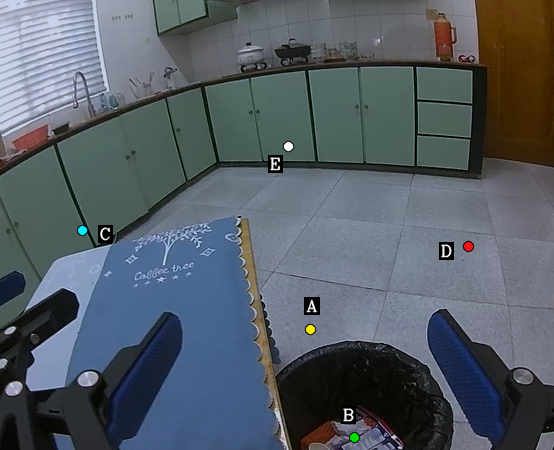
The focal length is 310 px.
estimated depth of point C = 1.57 metres.
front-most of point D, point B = Point B.
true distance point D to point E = 1.52 metres.
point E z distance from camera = 2.30 metres.
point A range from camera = 1.02 metres.
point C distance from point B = 1.74 metres.
